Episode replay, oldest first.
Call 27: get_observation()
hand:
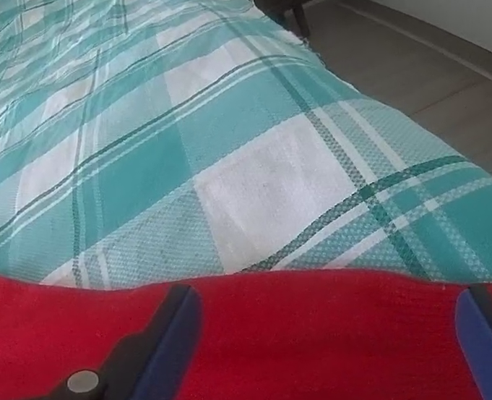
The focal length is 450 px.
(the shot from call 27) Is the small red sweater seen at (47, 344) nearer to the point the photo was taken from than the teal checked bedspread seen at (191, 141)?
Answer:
Yes.
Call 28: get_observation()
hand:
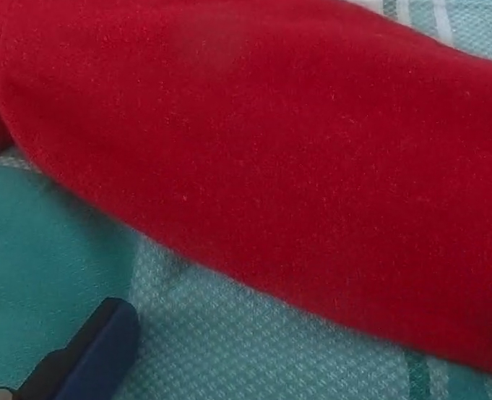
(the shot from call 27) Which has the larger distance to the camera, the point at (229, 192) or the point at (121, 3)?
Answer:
The point at (121, 3).
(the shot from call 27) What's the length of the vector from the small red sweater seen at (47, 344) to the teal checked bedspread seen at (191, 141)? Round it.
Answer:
0.16 m.
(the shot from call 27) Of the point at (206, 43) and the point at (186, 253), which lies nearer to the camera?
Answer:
The point at (186, 253).
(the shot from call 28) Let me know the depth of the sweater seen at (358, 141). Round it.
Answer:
0.11 m.
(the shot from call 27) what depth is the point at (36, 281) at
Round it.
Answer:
0.28 m.
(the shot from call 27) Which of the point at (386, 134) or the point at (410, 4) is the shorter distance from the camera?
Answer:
The point at (386, 134).
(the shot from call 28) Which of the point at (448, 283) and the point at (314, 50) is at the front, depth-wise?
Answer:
The point at (448, 283).
